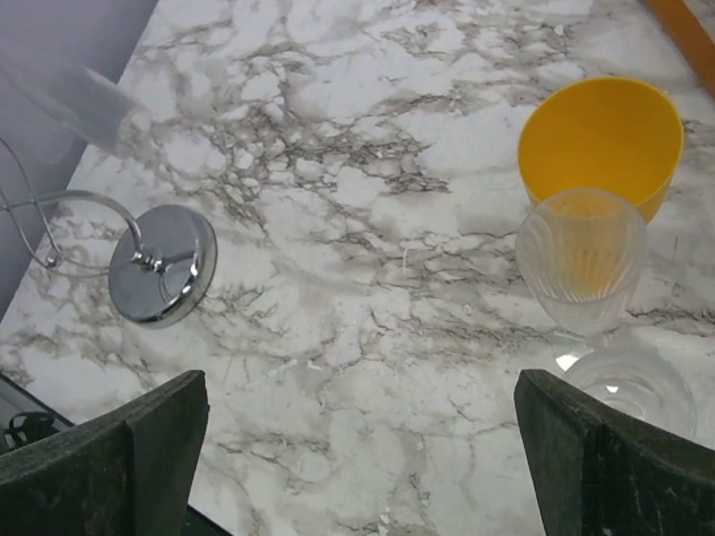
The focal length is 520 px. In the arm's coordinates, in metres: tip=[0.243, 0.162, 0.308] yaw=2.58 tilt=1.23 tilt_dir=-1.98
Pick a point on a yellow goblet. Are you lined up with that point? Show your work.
Yellow goblet: at (603, 137)
Going straight down, the gripper lands at: (516, 443)
Error right in the image ≈ 0.085 m
Error up in the image ≈ 0.161 m
Image right, in the arm's axes = (cos(yaw), sin(yaw)) = (cos(2.58), sin(2.58)) = (-0.846, 0.533)
Image up, in the arm's axes = (-sin(yaw), cos(yaw)) = (-0.533, -0.846)
Move = error right * image right + error up * image up = 0.085 * (-0.846, 0.533) + 0.161 * (-0.533, -0.846) = (-0.158, -0.091) m
Goal = tip + move = (0.243, 0.162) + (-0.158, -0.091) = (0.085, 0.071) m
Length of the move = sqrt((-0.158)^2 + (-0.091)^2) = 0.182 m
Lined up (within 0.02 m)? 0.182 >= 0.02, so no
